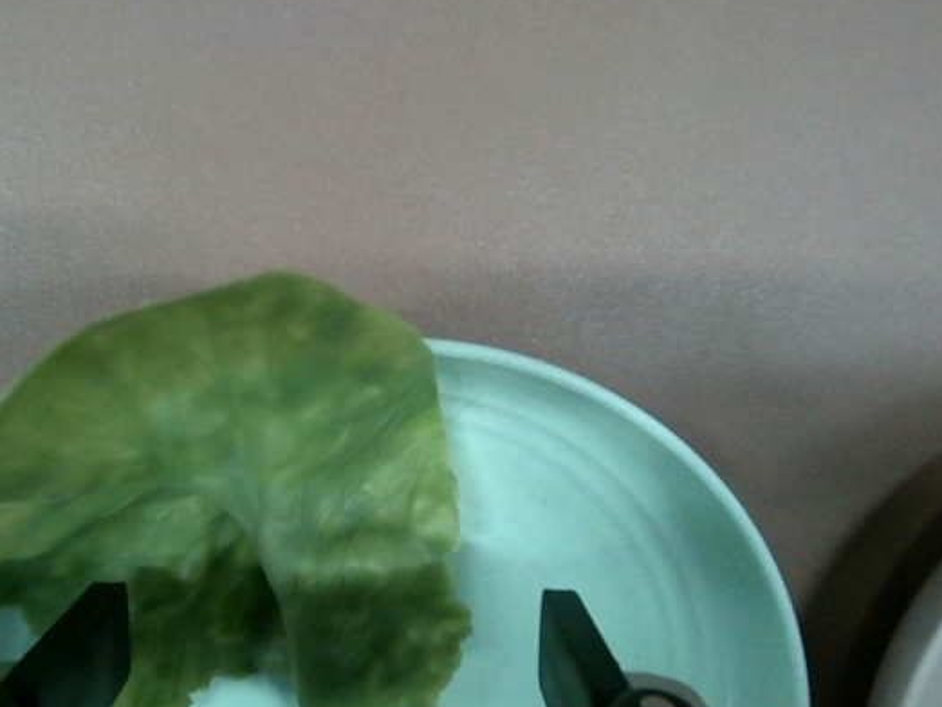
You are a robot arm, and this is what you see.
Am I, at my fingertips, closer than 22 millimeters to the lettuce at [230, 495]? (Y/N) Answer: N
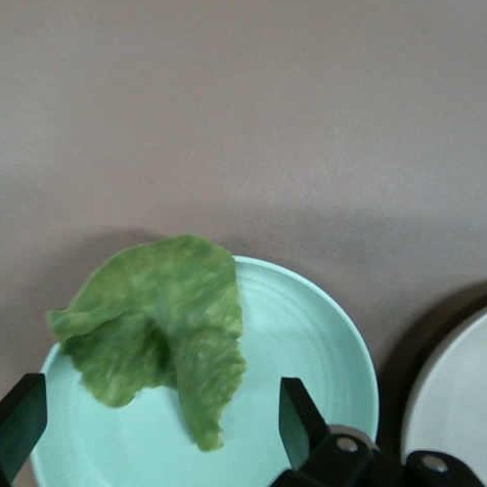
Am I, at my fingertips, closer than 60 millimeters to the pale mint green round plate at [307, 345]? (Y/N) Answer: N
